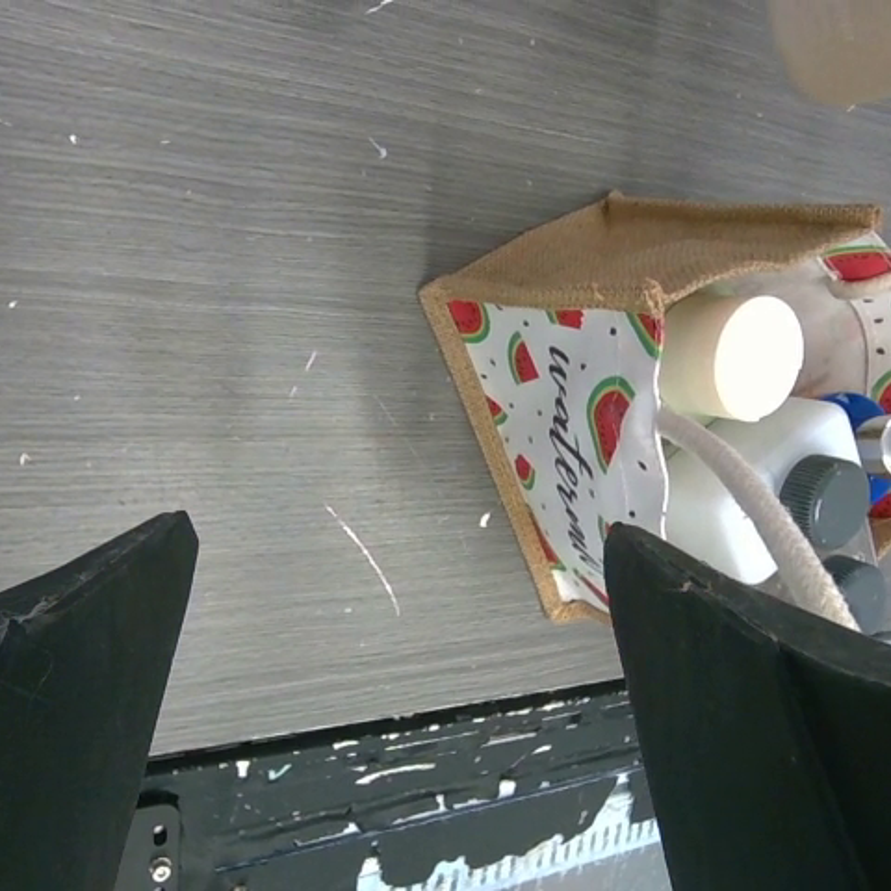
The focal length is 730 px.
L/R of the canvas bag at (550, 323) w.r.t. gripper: Right
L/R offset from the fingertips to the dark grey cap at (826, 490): 15 centimeters to the right
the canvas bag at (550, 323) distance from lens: 31 centimeters
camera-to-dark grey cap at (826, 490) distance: 26 centimeters
